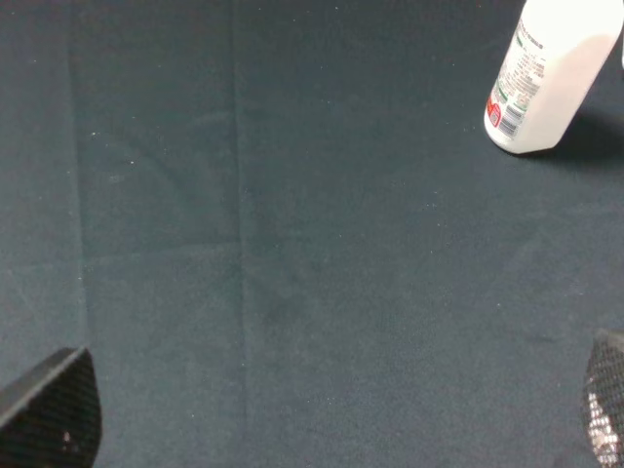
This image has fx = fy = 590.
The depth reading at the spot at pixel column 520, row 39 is 36 cm.
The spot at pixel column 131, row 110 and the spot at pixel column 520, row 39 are 27 cm apart.
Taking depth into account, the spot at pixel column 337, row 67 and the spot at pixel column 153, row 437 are 30 cm apart.
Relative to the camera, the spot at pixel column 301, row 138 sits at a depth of 43 cm.
